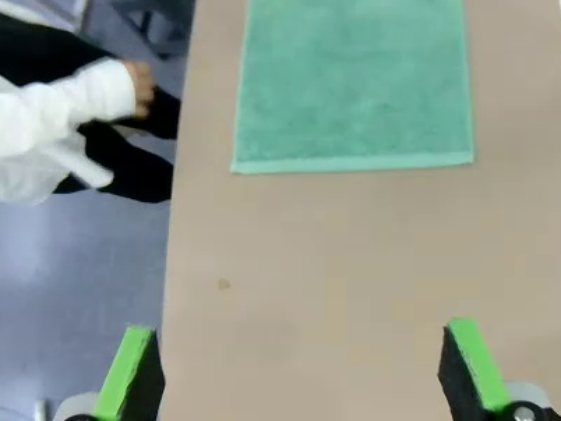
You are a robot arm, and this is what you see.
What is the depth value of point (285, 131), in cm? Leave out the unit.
72.8
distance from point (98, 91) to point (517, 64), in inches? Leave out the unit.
25.3
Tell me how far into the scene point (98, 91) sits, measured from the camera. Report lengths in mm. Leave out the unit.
776
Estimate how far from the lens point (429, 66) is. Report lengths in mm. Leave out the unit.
671
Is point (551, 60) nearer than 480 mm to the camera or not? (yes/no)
No
